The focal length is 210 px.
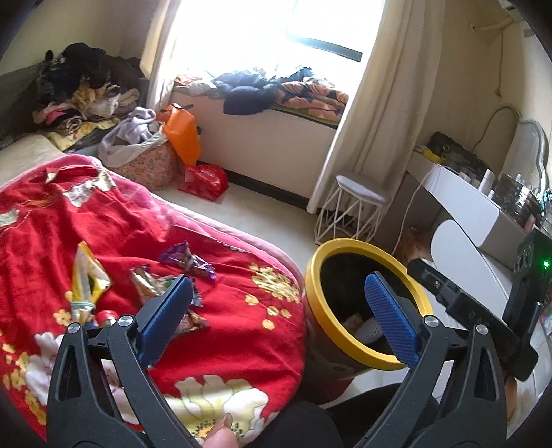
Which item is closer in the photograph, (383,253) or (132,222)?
(132,222)

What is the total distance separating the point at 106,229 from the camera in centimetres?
24.6

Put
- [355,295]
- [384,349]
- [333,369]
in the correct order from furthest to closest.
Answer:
[355,295], [384,349], [333,369]

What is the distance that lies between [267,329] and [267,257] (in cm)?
14.5

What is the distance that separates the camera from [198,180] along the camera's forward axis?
134.5 centimetres

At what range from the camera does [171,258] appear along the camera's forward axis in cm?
26.2

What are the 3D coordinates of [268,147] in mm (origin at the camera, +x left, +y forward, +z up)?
(52, 1415, 499)

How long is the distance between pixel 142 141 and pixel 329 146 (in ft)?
3.955

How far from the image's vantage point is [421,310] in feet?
0.995

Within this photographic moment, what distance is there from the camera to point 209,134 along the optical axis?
146.9 centimetres

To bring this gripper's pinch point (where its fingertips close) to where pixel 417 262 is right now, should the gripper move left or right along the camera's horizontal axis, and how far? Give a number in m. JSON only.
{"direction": "right", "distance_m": 0.125}

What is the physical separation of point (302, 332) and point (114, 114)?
173.8 cm

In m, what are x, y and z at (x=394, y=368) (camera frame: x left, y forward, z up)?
(-0.150, 0.188, -0.190)

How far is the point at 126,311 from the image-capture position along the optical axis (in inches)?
7.07

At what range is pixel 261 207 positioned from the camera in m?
1.437

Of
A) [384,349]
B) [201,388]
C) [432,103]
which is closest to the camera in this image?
[201,388]

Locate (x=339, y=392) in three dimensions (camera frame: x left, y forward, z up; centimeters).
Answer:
(-14.3, 34.5, -38.9)

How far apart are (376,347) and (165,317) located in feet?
1.408

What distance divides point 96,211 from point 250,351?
0.342m

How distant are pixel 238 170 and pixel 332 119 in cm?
78.0

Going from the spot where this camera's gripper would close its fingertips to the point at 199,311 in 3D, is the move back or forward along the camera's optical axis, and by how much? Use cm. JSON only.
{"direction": "forward", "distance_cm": 8.8}

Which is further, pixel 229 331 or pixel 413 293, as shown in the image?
pixel 413 293

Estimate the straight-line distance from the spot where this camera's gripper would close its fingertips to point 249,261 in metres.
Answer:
0.195

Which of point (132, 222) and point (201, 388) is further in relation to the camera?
point (132, 222)

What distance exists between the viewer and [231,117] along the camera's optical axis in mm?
1364

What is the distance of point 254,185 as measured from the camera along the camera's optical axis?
62.57 inches

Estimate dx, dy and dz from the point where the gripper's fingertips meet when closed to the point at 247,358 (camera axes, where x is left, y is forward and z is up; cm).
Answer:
(3.1, 6.3, -11.6)
